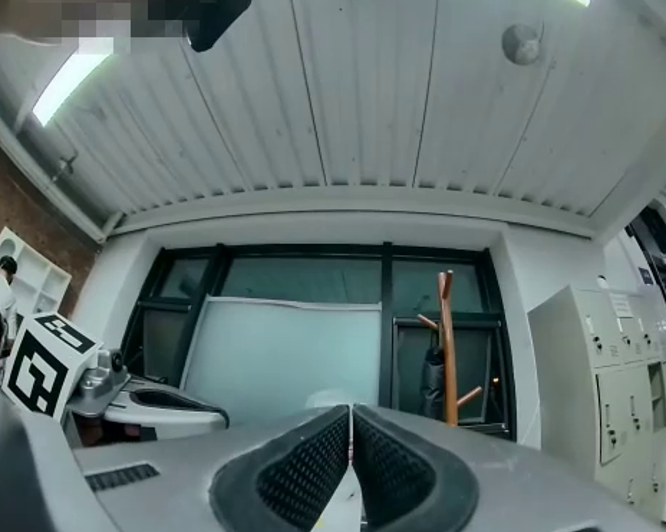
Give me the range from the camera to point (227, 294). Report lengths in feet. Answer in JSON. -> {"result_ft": 6.8}
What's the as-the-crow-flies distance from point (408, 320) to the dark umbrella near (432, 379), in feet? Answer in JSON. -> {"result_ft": 3.3}
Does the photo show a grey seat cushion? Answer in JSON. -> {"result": false}
